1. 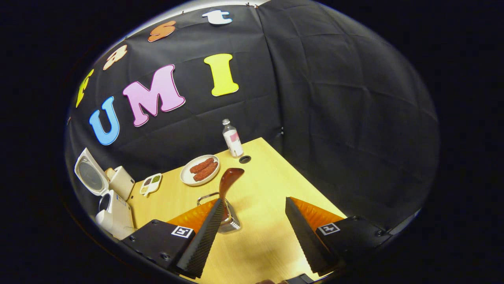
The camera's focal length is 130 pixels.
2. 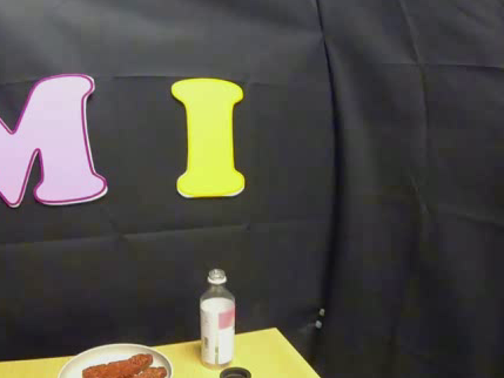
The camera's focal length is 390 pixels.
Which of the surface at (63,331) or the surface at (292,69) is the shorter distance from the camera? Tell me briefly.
Closer: the surface at (63,331)
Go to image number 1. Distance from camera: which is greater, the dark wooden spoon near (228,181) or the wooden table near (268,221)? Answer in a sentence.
I think the wooden table.
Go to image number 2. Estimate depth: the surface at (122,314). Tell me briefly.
79.3cm.
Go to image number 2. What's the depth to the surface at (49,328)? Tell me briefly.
Looks like 70.3cm.
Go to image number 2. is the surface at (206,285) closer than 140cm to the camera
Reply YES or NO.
YES
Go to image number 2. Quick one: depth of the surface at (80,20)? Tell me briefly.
Close to 75.4cm.
